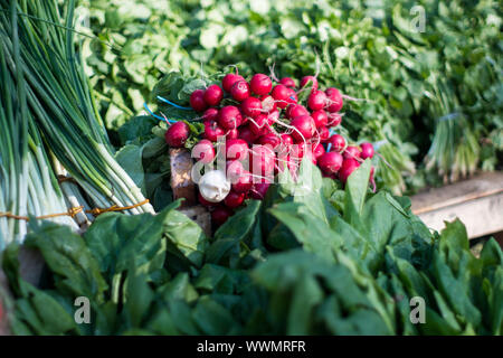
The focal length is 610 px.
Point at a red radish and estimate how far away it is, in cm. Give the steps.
Location: (263, 160)
Opposite edges: (261, 145), (264, 175)
Size in the image = sqrt((264 - 261)**2 + (175 - 145)**2) = 30 px
Real size ~ 3.0 cm
Distance = focal length * real size / size in the image = 610 * 3.0 / 30 = 61.0 cm
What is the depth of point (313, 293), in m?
0.42
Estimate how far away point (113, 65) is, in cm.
82.4
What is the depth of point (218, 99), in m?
0.65
